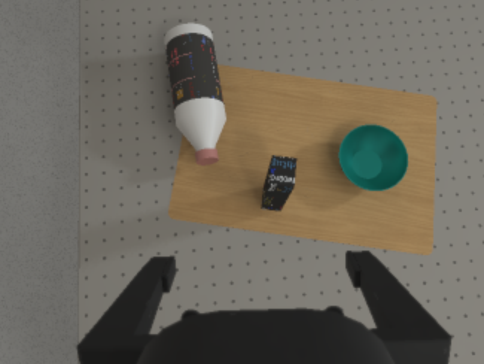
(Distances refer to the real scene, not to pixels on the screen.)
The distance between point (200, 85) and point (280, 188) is 7.4 in.
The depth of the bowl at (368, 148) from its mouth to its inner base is 1.2 in.
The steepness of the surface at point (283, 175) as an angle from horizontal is 0°.
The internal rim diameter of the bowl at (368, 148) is 3.6 in.
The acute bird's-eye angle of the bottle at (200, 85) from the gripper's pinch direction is 82°.
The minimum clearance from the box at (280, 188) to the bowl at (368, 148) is 3.1 in.
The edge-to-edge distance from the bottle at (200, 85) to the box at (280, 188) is 2.6 in.
